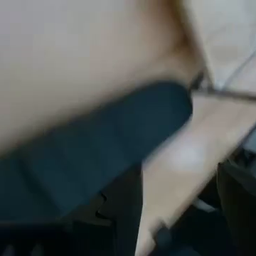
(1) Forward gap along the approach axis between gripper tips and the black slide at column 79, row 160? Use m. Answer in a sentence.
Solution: Moving straight along its axis, the tool tip reaches the level of the black slide at column 79, row 160 after 0.112 metres.
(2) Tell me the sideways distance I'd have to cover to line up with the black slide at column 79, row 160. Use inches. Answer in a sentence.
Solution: The sideways correction needed to align the end effector with the black slide at column 79, row 160 is 3.6 inches to the left.
